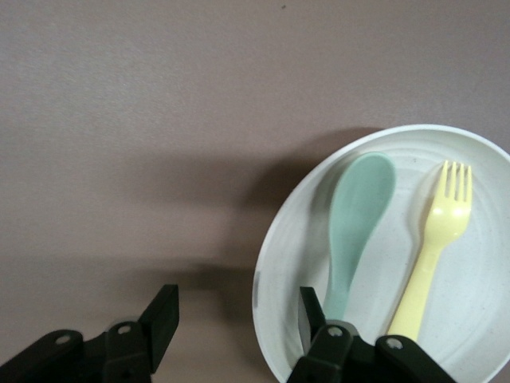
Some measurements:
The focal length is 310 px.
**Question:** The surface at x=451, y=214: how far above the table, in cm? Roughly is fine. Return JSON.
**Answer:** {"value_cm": 2}

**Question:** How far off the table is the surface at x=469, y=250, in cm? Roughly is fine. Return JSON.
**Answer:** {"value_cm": 0}

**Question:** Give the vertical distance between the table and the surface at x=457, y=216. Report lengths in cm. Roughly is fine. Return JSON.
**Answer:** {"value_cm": 2}

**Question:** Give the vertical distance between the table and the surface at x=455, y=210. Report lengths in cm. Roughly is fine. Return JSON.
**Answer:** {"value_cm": 2}

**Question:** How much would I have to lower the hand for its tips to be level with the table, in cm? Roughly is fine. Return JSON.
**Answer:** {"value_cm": 3}

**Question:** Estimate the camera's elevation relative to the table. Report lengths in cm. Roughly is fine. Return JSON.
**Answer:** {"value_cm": 19}

